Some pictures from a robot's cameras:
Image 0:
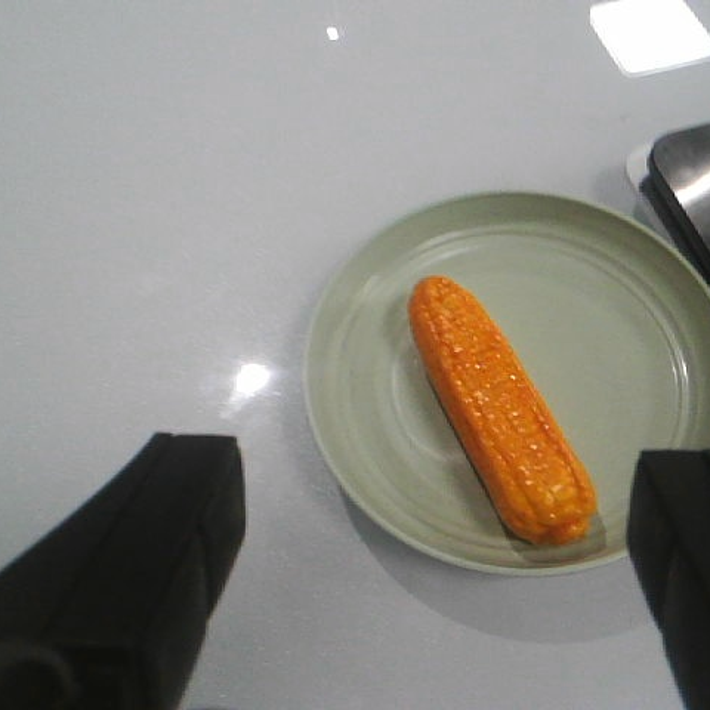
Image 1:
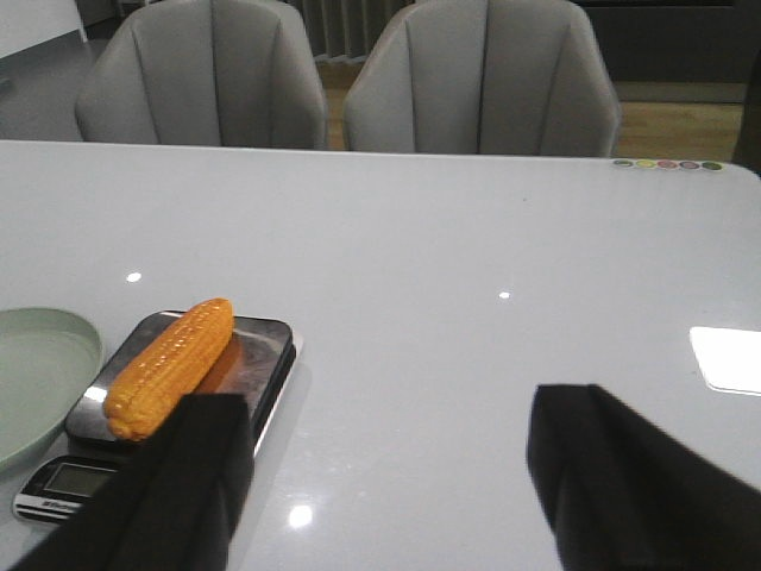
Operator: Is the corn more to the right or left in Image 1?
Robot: left
